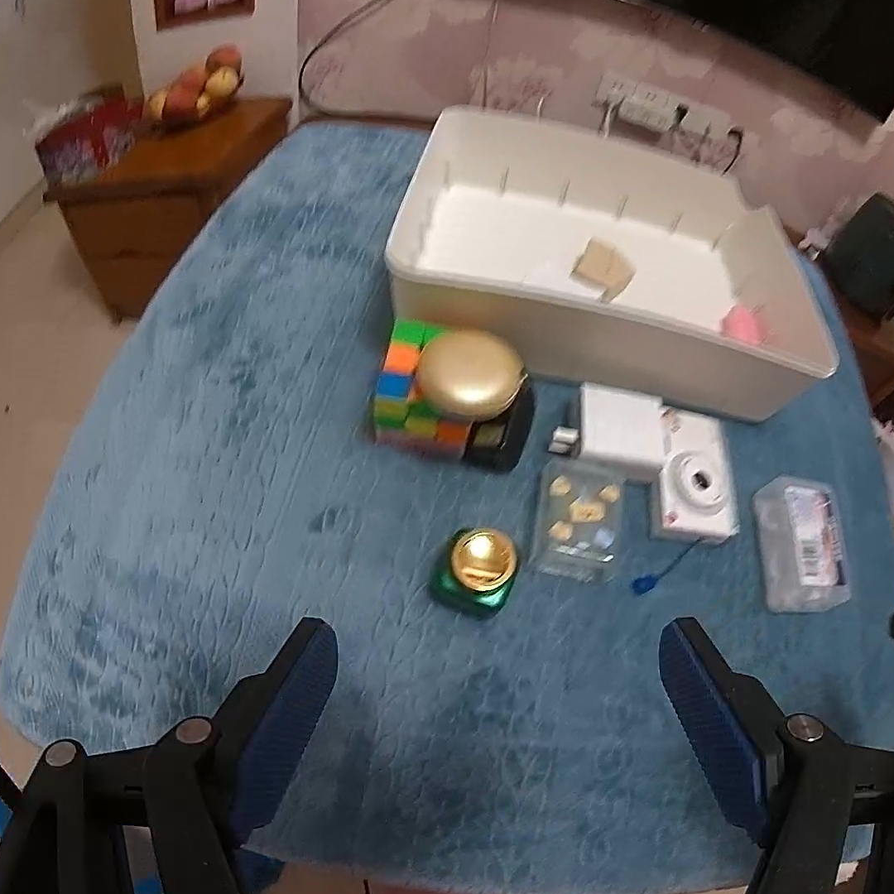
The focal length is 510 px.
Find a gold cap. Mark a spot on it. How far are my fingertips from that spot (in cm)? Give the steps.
Where the fingertips would meet: pixel (492, 624), depth ≈ 13.1 cm
Gold cap: pixel (471, 377), depth ≈ 25.8 cm
Ahead = object depth - fingertip depth = 25.8 - 13.1 = 12.7 cm
Right of the fingertips ≈ -1.1 cm
Down from the fingertips ≈ -9.4 cm
Total distance = √(ahead² + right² + down²) = √(12.7² + (-1.1)² + (-9.4)²) = 15.8 cm
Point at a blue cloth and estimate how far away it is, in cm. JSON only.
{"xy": [223, 500], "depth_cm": 27.7}
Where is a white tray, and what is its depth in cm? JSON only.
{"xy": [507, 197], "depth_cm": 42.9}
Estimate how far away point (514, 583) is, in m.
0.288
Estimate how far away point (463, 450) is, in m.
0.294
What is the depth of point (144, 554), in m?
0.254
